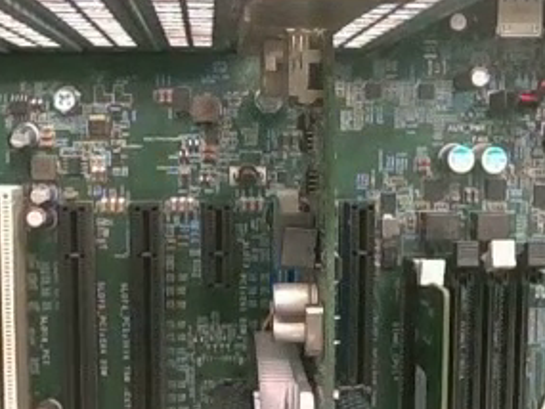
Prompt: Find the depth of the motherboard at column 209, row 239.
[A] 4.0 in
[B] 8.4 in
[C] 1.9 in
Response: B

Prompt: please estimate depth for the spot at pixel column 14, row 236
[A] 8.2 in
[B] 4.5 in
[C] 2.5 in
[D] 1.4 in
Response: A

Prompt: depth from camera for the spot at pixel column 43, row 230
[A] 8.6 in
[B] 4.3 in
Response: A

